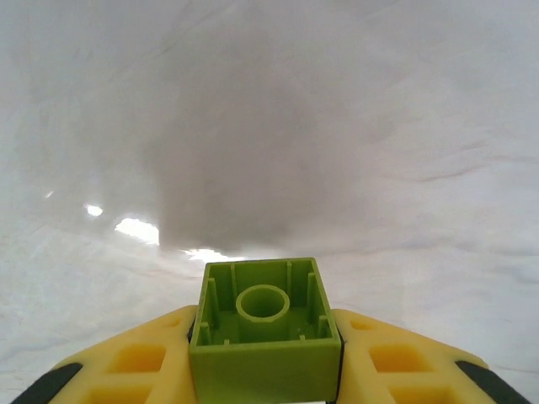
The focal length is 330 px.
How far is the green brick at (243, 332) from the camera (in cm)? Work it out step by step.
True size ≈ 3.2 cm
Opposite edges: (193, 334), (336, 329)
Size in the image = √((336 − 193)² + (334 − 329)²) = 143 px
Distance from the camera = focal length × true size ÷ size in the image = 330 × 3.2 ÷ 143 = 7.4 cm
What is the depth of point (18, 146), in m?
0.095
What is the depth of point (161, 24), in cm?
8.9
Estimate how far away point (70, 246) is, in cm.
10.9
